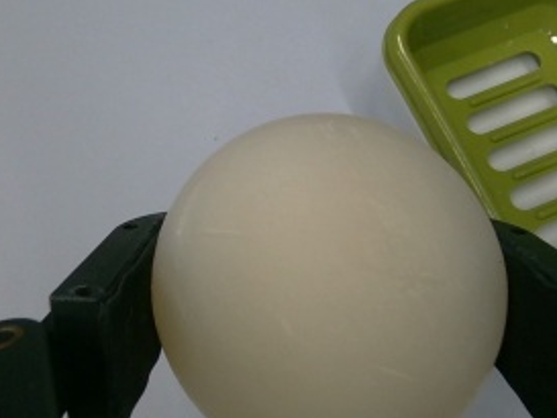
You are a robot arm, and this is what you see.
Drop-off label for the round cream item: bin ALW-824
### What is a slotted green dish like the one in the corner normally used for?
It is normally used to hold a bar of soap while water drains away.

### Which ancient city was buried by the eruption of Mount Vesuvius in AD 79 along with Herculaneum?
Pompeii was buried by that eruption along with Herculaneum.

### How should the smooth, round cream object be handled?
Grip gently and evenly from both sides.

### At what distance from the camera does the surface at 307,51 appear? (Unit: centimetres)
20.6 cm

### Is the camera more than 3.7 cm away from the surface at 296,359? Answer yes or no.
yes

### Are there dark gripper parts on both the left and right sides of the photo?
Yes, dark gripper parts can be seen on both sides.

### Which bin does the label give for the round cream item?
The label gives bin ALW-824.

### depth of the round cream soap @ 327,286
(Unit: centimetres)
7.2 cm

